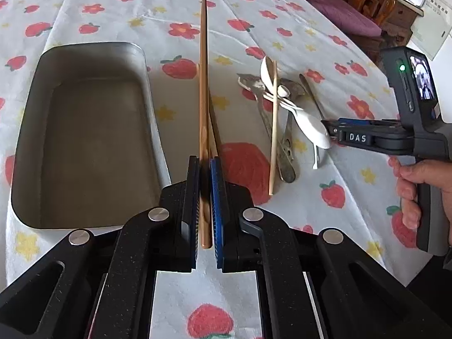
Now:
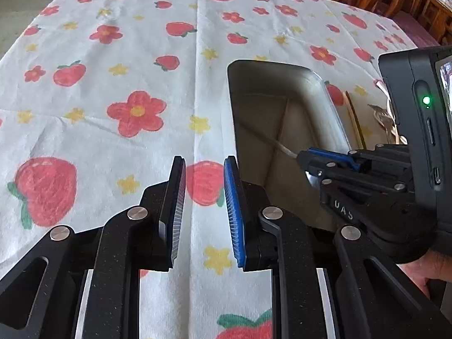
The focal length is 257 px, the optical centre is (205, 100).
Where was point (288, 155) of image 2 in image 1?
[104, 137]
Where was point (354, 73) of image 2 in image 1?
[221, 43]
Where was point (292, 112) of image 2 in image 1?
[125, 93]
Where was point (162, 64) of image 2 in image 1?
[11, 65]
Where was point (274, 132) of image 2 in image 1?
[99, 114]
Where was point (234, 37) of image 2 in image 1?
[86, 27]
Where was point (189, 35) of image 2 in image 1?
[43, 33]
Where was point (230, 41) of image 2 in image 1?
[80, 32]
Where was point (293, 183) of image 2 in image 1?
[109, 167]
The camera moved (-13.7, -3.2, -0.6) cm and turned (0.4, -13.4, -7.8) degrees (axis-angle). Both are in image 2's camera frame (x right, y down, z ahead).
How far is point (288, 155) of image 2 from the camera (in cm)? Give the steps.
Match in image 1: (104, 137)
Lens distortion: too large to triangulate
Estimated depth ≈ 27.3 cm
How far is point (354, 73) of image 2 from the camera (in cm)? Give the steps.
Match in image 1: (221, 43)
Lens distortion: too large to triangulate
Estimated depth ≈ 41.0 cm
